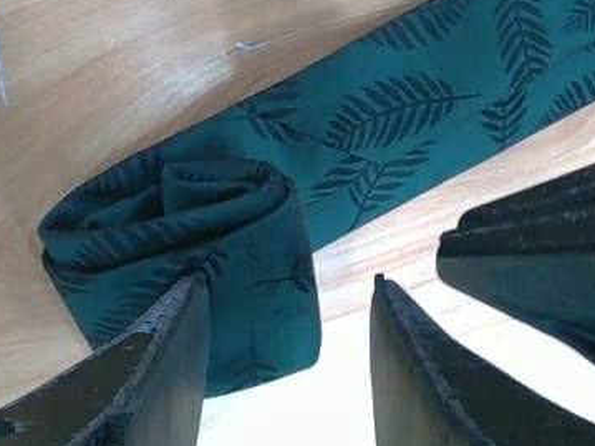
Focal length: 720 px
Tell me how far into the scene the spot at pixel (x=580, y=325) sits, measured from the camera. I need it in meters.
It's roughly 0.132 meters from the lens.
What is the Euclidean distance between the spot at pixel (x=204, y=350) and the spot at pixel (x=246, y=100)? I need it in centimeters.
I get 6.3 centimeters.
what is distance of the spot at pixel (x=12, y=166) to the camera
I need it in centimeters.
The spot at pixel (x=12, y=166) sits about 15.6 centimeters away.
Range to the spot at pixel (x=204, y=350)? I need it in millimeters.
I'd estimate 130 millimeters.
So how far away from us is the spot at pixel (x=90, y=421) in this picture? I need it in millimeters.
The camera is 76 millimeters from the spot at pixel (x=90, y=421).
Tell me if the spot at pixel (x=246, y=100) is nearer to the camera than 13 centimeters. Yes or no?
No
